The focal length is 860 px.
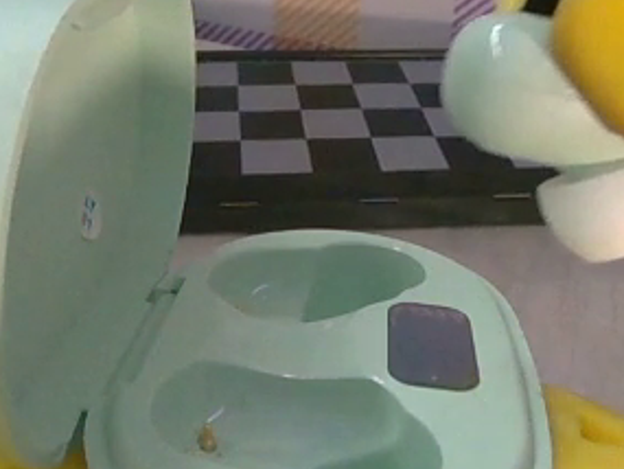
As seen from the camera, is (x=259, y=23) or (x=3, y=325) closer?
(x=3, y=325)

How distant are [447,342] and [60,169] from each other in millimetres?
39

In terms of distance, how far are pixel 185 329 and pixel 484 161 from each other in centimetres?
43.9

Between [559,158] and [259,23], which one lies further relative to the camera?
[259,23]

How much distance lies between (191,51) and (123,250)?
0.081 feet

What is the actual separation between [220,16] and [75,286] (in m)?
0.789

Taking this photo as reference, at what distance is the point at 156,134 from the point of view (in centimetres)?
9.9

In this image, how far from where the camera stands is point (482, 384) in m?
0.077

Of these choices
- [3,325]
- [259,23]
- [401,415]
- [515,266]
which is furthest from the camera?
[259,23]

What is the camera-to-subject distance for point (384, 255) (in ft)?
0.338

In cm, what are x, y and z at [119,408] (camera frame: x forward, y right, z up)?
(7.3, -1.6, -1.4)

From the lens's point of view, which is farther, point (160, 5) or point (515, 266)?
point (515, 266)

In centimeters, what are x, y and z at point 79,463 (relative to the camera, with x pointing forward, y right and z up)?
(7.3, -1.9, -1.8)

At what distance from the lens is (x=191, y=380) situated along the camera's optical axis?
0.078 m

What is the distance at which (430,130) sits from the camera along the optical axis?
0.537 meters

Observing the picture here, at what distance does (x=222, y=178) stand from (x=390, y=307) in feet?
1.304

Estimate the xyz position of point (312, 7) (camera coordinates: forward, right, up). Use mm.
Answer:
(788, 0, 212)

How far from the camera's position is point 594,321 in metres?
0.452

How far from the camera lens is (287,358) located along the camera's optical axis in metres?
0.081

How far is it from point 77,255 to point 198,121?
0.465 m

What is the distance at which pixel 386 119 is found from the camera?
1.795 ft

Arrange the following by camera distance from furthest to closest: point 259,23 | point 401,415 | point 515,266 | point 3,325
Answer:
point 259,23, point 515,266, point 401,415, point 3,325

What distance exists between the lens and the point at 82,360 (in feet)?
0.256
